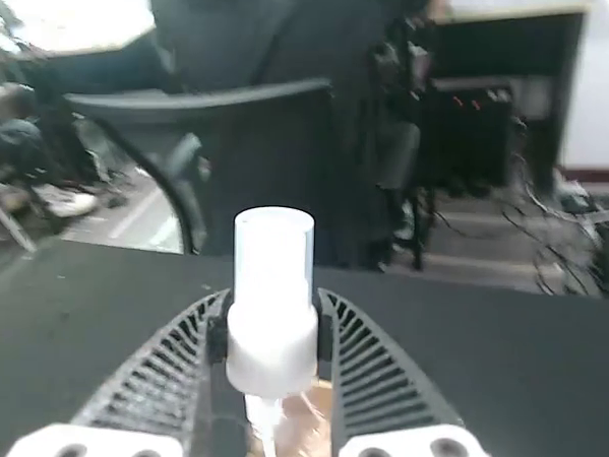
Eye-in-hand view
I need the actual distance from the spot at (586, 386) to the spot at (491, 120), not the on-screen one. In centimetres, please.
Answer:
roughly 127.8 cm
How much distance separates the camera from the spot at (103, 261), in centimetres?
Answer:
68.6 cm.
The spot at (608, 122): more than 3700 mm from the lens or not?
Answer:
No
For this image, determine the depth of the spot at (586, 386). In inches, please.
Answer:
16.0 in or so.
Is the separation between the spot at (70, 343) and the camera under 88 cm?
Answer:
Yes
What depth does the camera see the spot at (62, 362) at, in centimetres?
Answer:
Depth: 55.6 cm.
